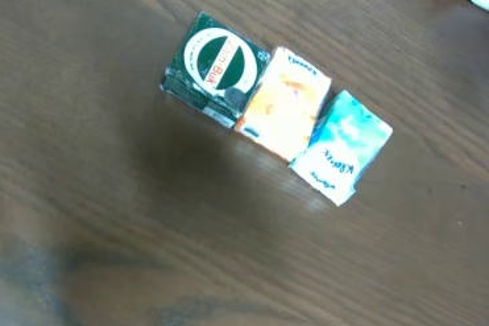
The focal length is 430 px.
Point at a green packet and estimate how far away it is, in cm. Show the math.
Location: (215, 67)
Edge pixels: (180, 49), (252, 92)
Size in pixels = sqrt((252 - 180)^2 + (92 - 49)^2) = 84 px
Physical size ≈ 6.0 cm
Distance = focal length * physical size / size in pixels = 430 * 6.0 / 84 = 30.7 cm
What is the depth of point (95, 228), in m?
0.279
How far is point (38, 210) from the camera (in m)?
0.271
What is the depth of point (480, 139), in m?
0.406
